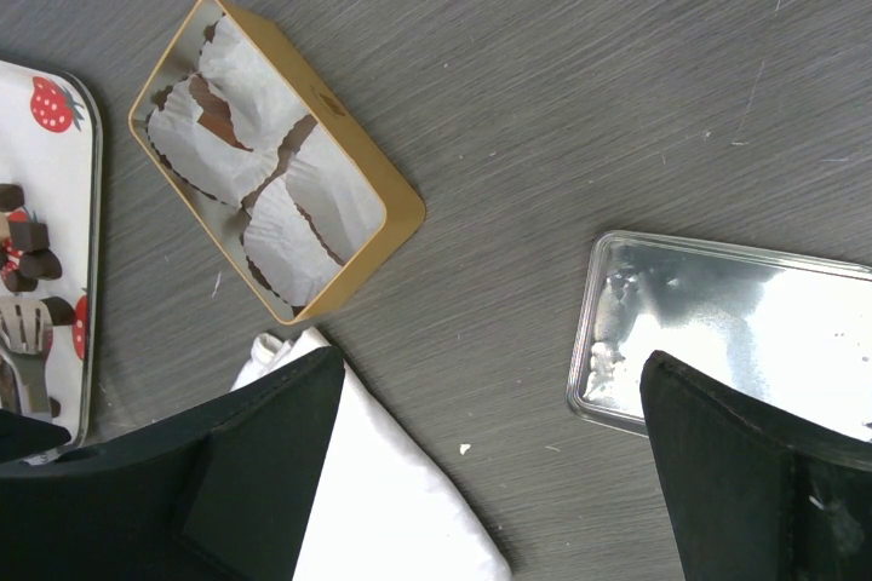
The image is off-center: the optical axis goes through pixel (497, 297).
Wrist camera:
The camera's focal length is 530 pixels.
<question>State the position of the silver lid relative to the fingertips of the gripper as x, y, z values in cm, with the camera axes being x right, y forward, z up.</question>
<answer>(15.6, 14.9, -0.2)</answer>
